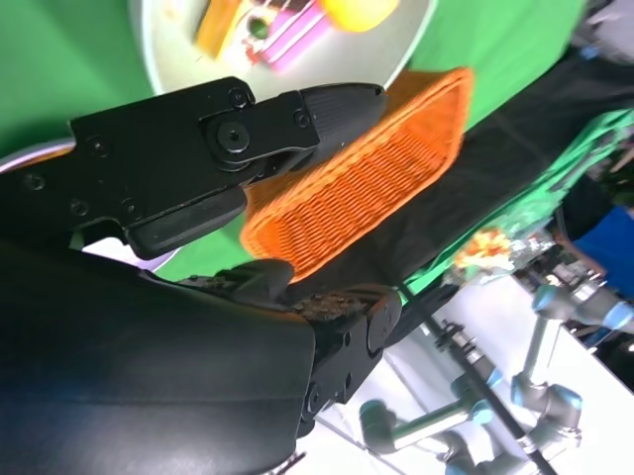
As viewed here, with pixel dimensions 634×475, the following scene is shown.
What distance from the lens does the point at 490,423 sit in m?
1.419

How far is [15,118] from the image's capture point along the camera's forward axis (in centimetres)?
23.6

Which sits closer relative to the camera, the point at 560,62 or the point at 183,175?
the point at 183,175

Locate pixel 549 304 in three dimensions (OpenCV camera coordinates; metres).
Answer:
(0.811, 0.244, 1.361)

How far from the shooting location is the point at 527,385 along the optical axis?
141.8 centimetres

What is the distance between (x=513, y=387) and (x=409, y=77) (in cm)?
146.3

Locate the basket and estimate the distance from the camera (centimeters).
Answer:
(367, 188), 51.7 centimeters

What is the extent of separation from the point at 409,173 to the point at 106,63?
37.9 centimetres

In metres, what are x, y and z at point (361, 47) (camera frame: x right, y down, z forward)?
(0.033, -0.158, 0.320)

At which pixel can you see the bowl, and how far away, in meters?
(337, 61), 0.330 meters

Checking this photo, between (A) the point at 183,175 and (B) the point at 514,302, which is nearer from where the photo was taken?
(A) the point at 183,175

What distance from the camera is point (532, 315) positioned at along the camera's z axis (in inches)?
68.80

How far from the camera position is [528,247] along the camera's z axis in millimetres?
924

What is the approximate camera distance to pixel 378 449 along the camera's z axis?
4.190 ft

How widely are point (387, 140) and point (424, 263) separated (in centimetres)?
46.4

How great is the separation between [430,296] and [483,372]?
0.401m

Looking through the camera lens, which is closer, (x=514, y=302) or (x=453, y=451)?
(x=453, y=451)

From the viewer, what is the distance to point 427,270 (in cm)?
94.2

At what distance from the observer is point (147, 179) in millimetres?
71
